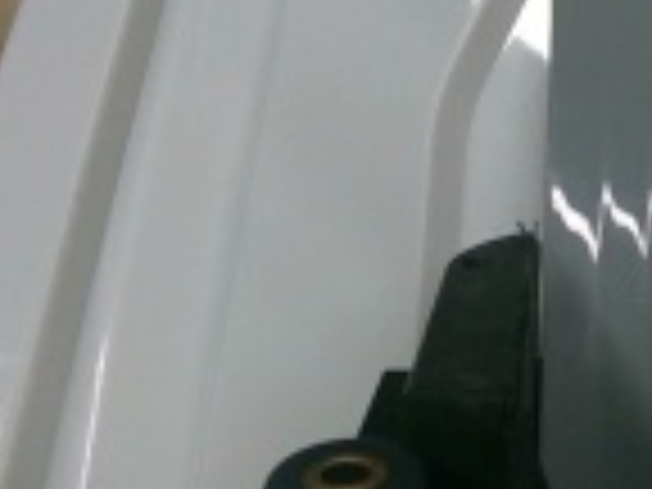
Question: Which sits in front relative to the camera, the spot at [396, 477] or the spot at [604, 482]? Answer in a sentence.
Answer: The spot at [396, 477] and the spot at [604, 482] differ in depth, and the closer of them is the spot at [396, 477].

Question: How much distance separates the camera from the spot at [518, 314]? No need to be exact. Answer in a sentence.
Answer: Measured from the camera, the spot at [518, 314] is 89 mm away.

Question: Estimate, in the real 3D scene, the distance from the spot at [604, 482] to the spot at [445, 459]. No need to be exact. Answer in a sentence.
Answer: Going straight from the spot at [604, 482] to the spot at [445, 459] covers 28 mm.

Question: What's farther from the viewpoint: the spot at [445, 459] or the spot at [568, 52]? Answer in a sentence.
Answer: Of the two, the spot at [445, 459] and the spot at [568, 52], the farther is the spot at [568, 52].

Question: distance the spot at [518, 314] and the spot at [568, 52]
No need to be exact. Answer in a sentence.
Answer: The 3D distance between the spot at [518, 314] and the spot at [568, 52] comes to 67 mm.

